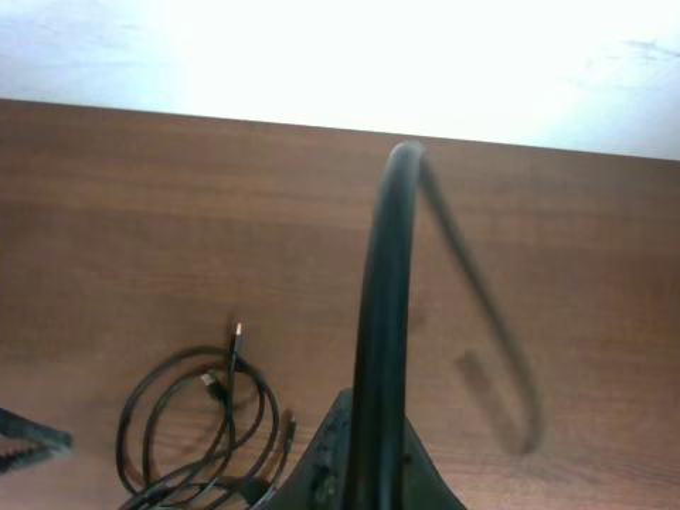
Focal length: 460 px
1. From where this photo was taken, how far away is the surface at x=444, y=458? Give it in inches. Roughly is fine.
About 19in
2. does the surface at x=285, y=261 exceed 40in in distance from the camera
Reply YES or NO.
NO
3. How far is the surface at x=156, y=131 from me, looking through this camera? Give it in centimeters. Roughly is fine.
About 65cm
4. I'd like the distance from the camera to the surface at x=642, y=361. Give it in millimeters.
About 523mm
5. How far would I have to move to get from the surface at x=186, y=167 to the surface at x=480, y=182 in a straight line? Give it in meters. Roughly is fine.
About 0.40m
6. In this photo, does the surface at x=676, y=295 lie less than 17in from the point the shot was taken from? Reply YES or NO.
NO
